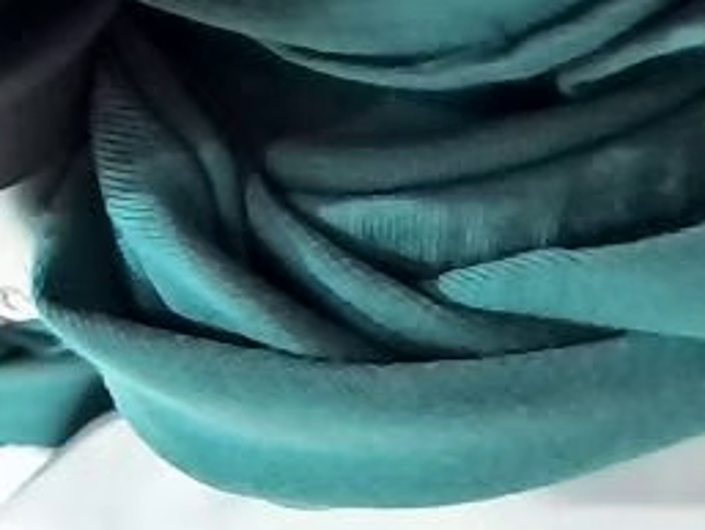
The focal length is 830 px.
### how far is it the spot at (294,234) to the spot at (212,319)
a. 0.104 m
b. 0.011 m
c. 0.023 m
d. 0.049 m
b.

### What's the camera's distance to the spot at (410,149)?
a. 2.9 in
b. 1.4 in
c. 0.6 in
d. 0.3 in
a.

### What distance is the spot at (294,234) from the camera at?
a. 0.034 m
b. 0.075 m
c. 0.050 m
b.

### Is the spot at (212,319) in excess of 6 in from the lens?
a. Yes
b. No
b.

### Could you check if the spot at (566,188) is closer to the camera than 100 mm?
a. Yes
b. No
a.

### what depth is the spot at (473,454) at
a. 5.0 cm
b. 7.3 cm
b.

